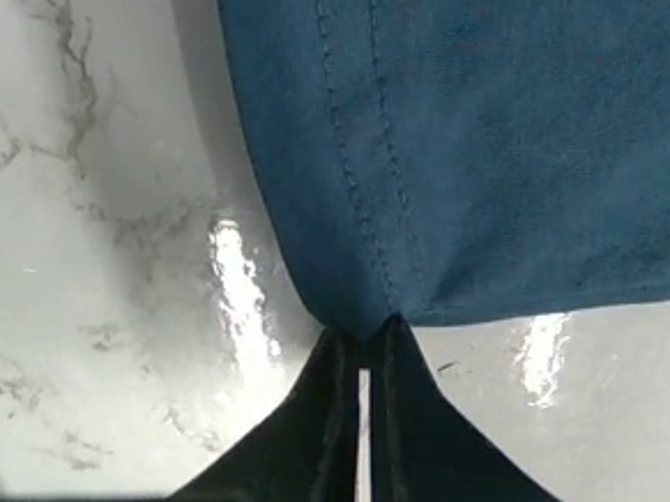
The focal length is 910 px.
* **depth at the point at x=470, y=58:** 0.117 meters.
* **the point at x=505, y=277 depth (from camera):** 0.142 meters.
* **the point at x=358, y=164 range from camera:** 0.125 meters.
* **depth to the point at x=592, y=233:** 0.138 meters.
